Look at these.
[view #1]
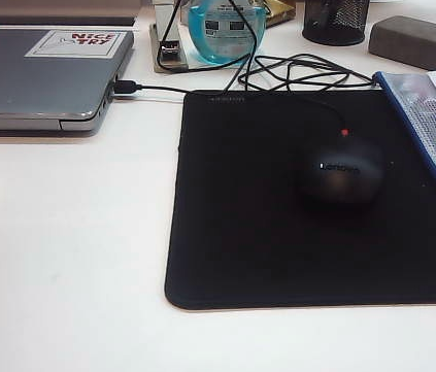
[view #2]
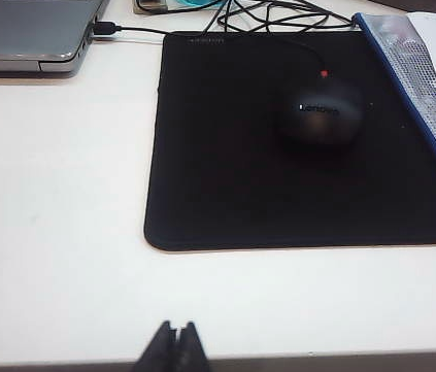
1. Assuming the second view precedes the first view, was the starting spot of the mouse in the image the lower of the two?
no
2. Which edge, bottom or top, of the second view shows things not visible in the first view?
bottom
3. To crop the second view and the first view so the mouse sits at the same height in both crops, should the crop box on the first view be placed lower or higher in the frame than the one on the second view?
lower
